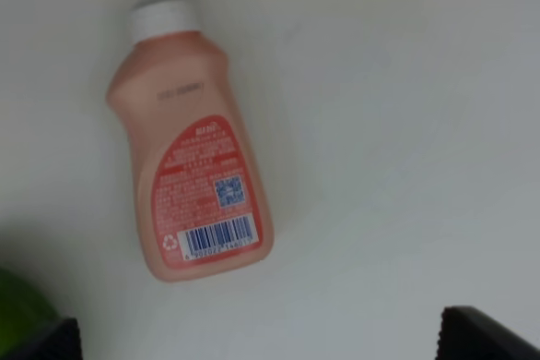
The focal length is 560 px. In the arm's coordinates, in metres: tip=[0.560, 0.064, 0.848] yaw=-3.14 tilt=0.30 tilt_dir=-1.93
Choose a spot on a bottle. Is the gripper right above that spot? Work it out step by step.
Bottle: at (203, 211)
Spot straight below the gripper: (231, 239)
Error right in the picture ≈ -0.011 m
Error up in the picture ≈ 0.011 m
Picture right, in the arm's axes = (cos(yaw), sin(yaw)) = (cos(-3.14), sin(-3.14)) = (-1.000, -0.002)
Picture up, in the arm's axes = (-sin(yaw), cos(yaw)) = (0.002, -1.000)
Move = error right * picture right + error up * picture up = -0.011 * (-1.000, -0.002) + 0.011 * (0.002, -1.000) = (0.011, -0.011) m
New position = tip + move = (0.560, 0.064) + (0.011, -0.011) = (0.571, 0.053) m
Distance to move = sqrt(0.011^2 + (-0.011)^2) = 0.016 m
Lined up (within 0.02 m)? 0.016 < 0.02, so yes
